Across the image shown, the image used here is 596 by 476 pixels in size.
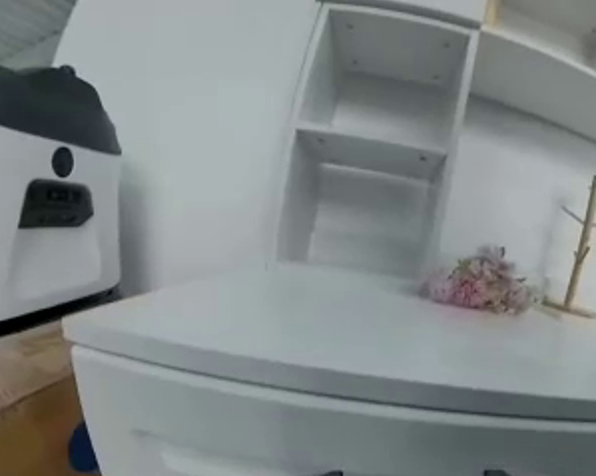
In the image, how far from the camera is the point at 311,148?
2.089ft

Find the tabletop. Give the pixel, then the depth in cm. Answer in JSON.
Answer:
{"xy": [349, 339], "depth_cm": 20.4}

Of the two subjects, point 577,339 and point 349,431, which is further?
point 577,339

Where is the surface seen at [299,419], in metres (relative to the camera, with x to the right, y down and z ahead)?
(-0.004, 0.097, 0.149)

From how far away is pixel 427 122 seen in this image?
28.14 inches

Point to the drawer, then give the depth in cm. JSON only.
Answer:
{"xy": [230, 433], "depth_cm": 16.1}

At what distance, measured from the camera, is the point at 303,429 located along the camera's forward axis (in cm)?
14.9

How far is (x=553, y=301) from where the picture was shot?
1.628ft

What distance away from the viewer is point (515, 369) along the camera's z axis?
154mm

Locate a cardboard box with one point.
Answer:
[20, 441]

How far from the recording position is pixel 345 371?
148mm

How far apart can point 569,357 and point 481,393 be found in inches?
6.30

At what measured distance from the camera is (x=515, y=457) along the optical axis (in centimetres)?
11.2

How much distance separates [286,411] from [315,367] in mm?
31

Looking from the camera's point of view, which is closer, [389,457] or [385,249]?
[389,457]

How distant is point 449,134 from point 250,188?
1.662 ft

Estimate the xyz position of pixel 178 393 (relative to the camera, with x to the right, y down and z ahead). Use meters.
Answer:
(-0.076, 0.085, 0.169)

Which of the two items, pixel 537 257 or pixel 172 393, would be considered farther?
pixel 537 257

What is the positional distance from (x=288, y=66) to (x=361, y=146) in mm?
409

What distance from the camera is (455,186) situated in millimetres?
693
